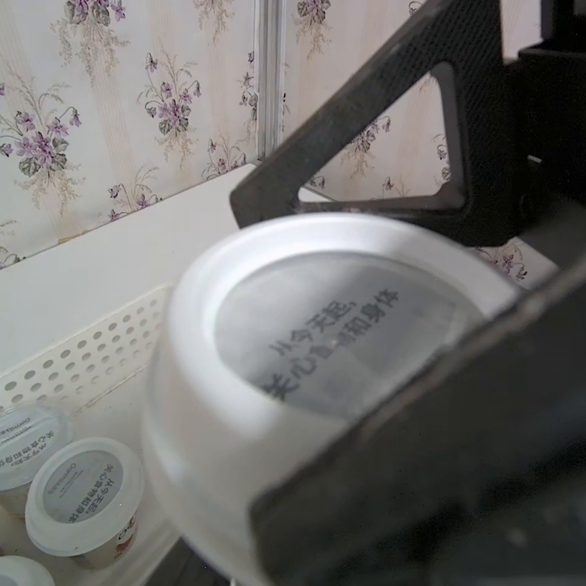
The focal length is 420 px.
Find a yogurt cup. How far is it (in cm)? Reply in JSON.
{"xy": [88, 485], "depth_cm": 29.0}
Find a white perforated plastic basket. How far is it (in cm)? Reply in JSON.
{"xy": [71, 376], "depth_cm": 38.9}
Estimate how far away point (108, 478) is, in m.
0.29
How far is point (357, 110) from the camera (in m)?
0.10
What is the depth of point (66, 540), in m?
0.26
